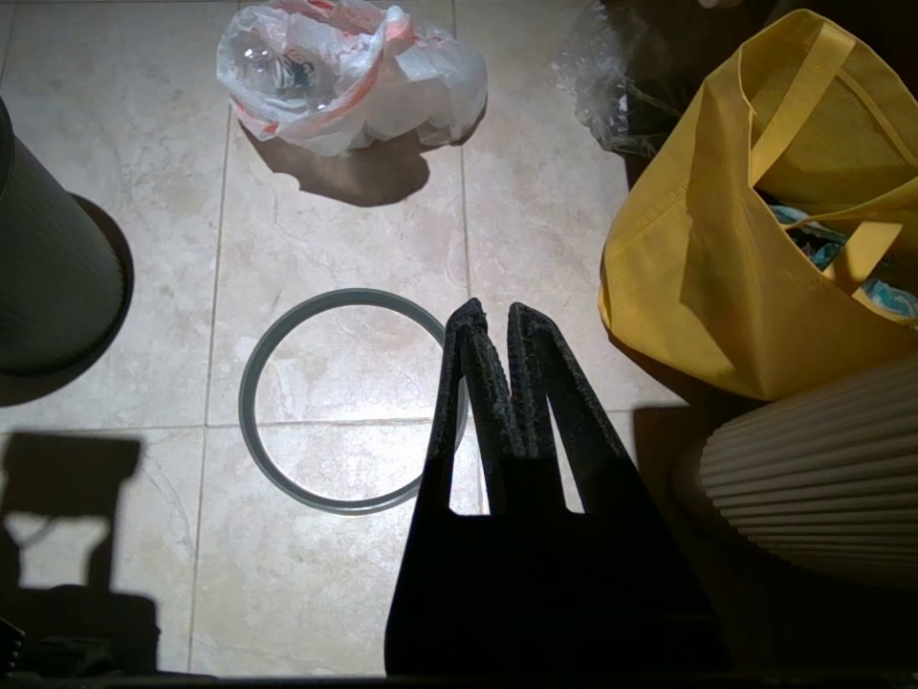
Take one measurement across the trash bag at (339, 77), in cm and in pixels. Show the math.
True size: about 32.9 cm
Opposite edges: (218, 77), (486, 77)
Apparent size = 486 - 218 = 268 px
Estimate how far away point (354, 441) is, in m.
0.687
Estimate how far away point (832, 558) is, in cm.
48.7
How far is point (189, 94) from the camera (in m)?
0.820
